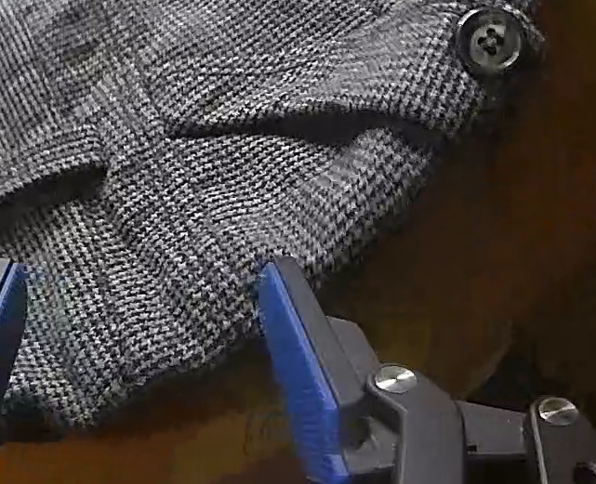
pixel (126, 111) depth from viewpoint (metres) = 0.153
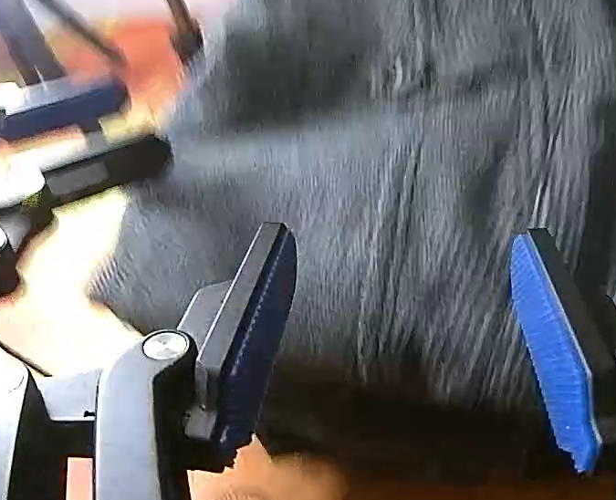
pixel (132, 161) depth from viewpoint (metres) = 0.171
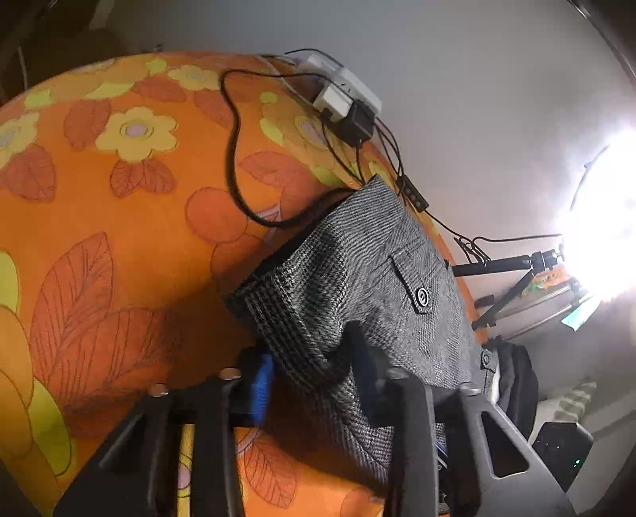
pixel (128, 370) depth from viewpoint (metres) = 0.077
